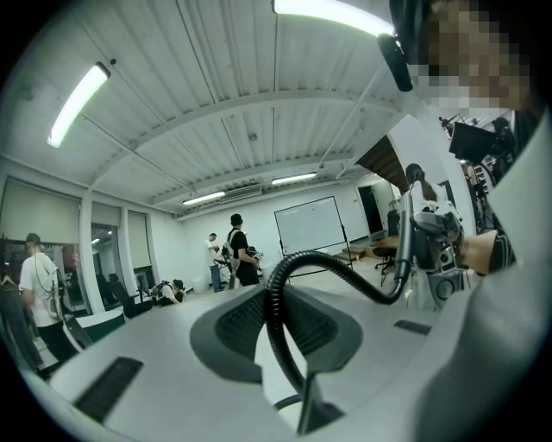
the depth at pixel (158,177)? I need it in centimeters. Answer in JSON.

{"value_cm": 201}

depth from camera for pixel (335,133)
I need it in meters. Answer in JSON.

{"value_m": 2.08}

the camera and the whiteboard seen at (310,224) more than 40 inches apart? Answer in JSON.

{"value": true}

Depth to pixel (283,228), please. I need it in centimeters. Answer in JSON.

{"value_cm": 242}

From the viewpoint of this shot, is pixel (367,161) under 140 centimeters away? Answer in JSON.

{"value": false}

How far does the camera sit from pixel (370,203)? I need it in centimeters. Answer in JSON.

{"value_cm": 451}

